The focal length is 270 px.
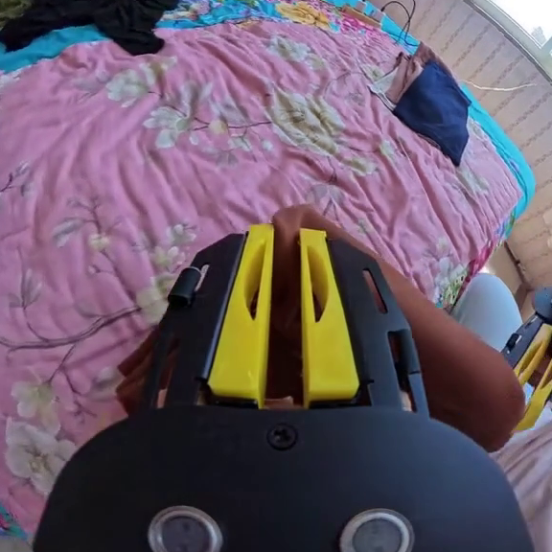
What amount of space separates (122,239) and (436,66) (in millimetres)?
1026

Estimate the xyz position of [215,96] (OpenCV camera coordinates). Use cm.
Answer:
(-12.8, -35.0, 45.0)

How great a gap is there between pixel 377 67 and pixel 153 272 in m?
0.87

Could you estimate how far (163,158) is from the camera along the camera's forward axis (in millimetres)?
391

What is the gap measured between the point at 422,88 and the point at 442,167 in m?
0.26

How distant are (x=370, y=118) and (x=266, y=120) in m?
0.28

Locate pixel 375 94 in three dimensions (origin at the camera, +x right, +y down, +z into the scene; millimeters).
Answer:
(274, -490, 595)

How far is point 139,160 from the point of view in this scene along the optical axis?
0.38 m

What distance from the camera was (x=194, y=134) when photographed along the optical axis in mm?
422

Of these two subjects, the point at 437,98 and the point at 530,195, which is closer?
the point at 437,98

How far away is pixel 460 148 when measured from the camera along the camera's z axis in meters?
0.60

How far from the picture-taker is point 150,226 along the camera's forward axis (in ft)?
1.16

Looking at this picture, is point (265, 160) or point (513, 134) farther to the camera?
point (513, 134)

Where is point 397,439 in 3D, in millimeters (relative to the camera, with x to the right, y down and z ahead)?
(25, 37, 50)

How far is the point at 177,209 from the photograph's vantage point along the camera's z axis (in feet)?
1.23

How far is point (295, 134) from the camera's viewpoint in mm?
491

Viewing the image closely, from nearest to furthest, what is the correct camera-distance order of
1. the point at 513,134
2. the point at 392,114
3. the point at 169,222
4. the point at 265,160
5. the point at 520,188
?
the point at 169,222
the point at 265,160
the point at 392,114
the point at 520,188
the point at 513,134

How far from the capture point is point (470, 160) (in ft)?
2.12

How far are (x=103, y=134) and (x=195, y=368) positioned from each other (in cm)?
47.7

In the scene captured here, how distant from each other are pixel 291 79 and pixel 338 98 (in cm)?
12.6

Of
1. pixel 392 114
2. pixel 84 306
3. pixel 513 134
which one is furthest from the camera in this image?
pixel 513 134

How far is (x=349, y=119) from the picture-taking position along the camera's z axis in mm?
534

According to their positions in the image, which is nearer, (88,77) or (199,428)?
(199,428)
